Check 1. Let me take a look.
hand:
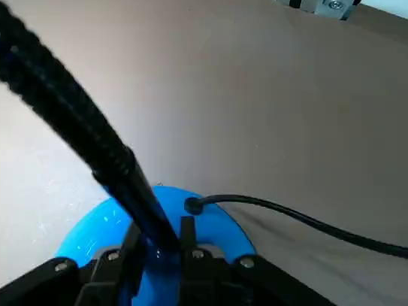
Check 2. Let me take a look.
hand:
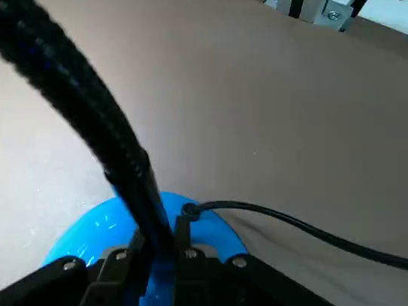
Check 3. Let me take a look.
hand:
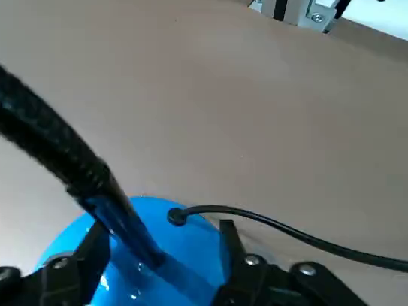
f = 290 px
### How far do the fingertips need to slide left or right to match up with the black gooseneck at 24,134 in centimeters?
Left by 1.6 centimetres

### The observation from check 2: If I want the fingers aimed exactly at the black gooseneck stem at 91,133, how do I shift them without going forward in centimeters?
Left by 1.0 centimetres / up by 6.4 centimetres

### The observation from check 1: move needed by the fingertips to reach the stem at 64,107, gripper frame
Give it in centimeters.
Left by 1.4 centimetres / up by 7.0 centimetres / back by 9.2 centimetres

